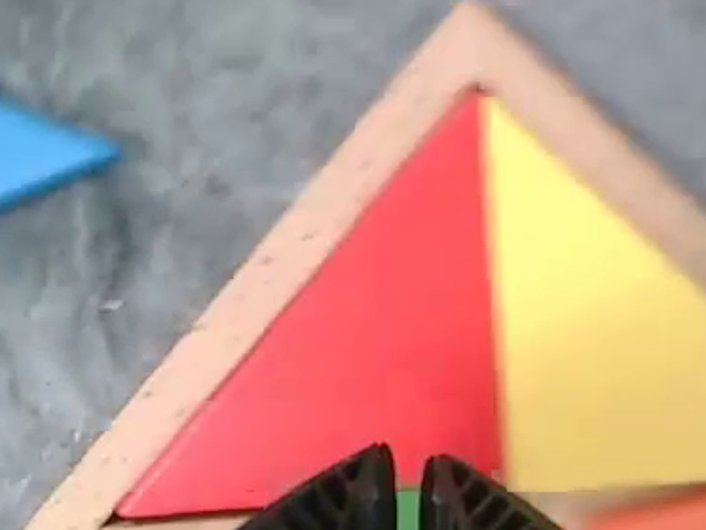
Q1. From the camera, how far is the spot at x=116, y=358?
A1. 16.1 cm

Q2. Distance of the spot at x=283, y=333 from the lens?
A2. 15.4 cm

Q3. What's the z-distance of the spot at x=422, y=78 from the camera?
A3. 15.2 cm

Q4. How far away from the viewer does the spot at x=501, y=310 sit?
A4. 15.1 cm

Q5. Let me know the depth of the spot at x=18, y=443.
A5. 16.4 cm

Q6. i need the depth for the spot at x=344, y=185
A6. 15.4 cm

Q7. Quick one: depth of the spot at x=439, y=396?
A7. 15.2 cm

